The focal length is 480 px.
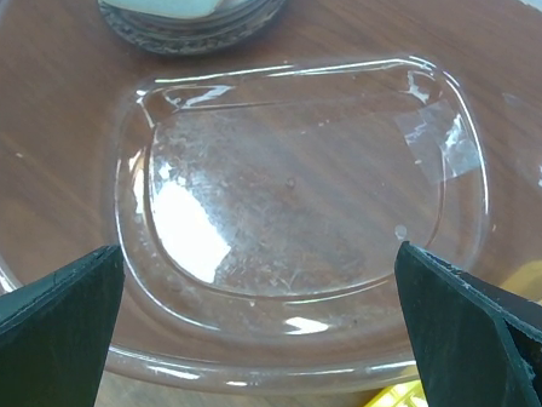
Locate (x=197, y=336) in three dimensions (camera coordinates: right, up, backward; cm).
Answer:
(-5.9, -10.7, -38.5)

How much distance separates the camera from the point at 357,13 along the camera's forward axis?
1.642ft

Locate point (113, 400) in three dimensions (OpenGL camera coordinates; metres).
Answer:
(-0.123, -0.154, -0.370)

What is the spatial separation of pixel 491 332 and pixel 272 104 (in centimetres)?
39.6

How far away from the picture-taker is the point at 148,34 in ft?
1.53

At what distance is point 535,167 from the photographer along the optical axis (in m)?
0.42

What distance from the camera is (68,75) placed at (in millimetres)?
494

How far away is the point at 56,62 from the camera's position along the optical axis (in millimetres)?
501

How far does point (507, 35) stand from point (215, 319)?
397 millimetres

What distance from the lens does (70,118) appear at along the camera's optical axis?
0.47m

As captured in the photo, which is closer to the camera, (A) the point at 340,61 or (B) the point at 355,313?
(B) the point at 355,313

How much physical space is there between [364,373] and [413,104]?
0.989 ft

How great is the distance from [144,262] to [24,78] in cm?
17.4

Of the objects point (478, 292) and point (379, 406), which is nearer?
point (478, 292)

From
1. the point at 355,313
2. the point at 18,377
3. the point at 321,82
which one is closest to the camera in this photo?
the point at 18,377

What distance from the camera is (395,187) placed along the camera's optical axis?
1.386 ft

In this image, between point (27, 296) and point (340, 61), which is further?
point (340, 61)

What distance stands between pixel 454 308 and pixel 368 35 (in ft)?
1.43

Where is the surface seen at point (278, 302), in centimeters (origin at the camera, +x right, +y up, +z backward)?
(0.6, -8.1, -39.1)

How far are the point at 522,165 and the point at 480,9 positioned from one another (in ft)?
0.60

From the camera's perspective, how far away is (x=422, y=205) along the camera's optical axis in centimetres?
41.4

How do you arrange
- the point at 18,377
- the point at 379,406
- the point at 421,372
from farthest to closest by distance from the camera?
1. the point at 379,406
2. the point at 421,372
3. the point at 18,377

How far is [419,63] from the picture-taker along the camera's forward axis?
0.47 metres
